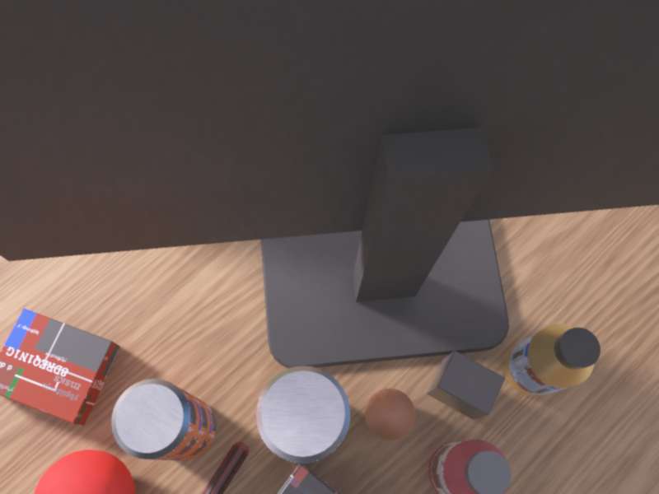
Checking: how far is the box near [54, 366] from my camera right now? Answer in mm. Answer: 550 millimetres
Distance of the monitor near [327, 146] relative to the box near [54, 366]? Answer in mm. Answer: 341 millimetres
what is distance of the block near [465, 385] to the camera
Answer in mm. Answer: 527 millimetres
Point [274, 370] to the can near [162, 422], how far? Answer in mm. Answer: 159 millimetres
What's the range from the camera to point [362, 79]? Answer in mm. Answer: 295 millimetres
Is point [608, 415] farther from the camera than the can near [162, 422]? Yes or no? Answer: Yes
